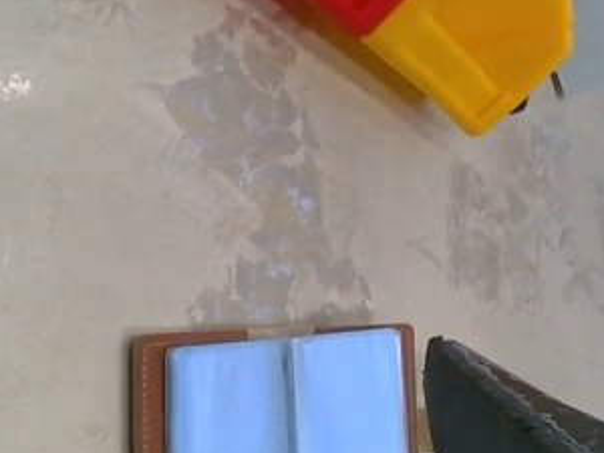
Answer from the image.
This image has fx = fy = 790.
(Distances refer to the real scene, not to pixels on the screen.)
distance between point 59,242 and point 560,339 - 44.7 cm
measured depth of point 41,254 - 24.3 cm
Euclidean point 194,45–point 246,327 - 11.5 cm
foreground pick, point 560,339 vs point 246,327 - point 246,327
